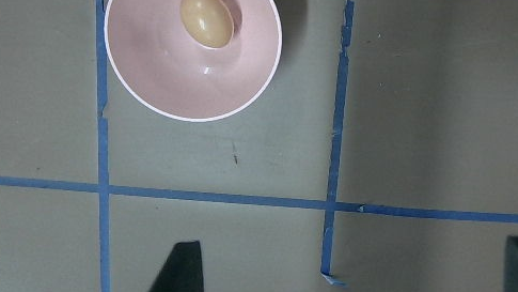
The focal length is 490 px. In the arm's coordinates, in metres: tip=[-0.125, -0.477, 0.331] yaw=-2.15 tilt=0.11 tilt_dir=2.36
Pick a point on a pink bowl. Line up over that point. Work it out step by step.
Pink bowl: pixel (184, 79)
Spot straight below the gripper: (331, 61)
Gap right in the picture ≈ -0.141 m
Gap up in the picture ≈ -0.012 m
Picture right, in the arm's axes = (cos(yaw), sin(yaw)) = (cos(-2.15), sin(-2.15)) = (-0.547, -0.837)
Picture up, in the arm's axes = (-sin(yaw), cos(yaw)) = (0.837, -0.547)
Move = gap right × picture right + gap up × picture up = -0.141 × (-0.547, -0.837) + (-0.012) × (0.837, -0.547) = (0.067, 0.125) m
New position = tip + move = (-0.125, -0.477) + (0.067, 0.125) = (-0.058, -0.352) m
Length of the move = √(0.067² + 0.125²) = 0.142 m
Lined up already (within 0.02 m)? 0.142 ≥ 0.02, so no
